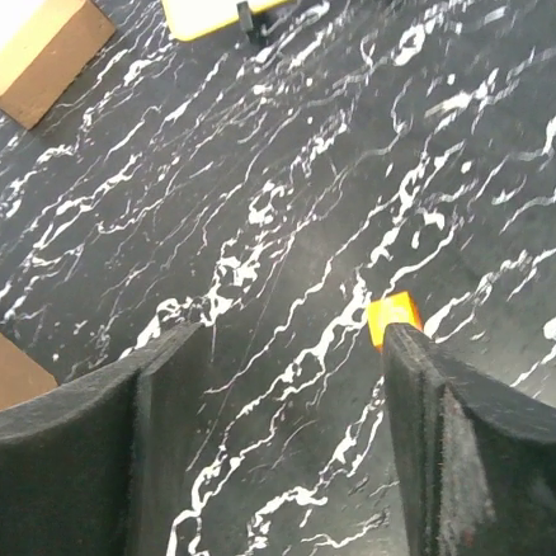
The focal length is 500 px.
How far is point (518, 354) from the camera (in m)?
0.300
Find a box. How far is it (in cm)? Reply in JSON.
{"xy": [61, 37], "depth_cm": 62.1}
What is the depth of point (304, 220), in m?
0.406
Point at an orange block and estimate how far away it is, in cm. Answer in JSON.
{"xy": [397, 309], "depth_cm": 31.0}
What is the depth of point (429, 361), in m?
0.107
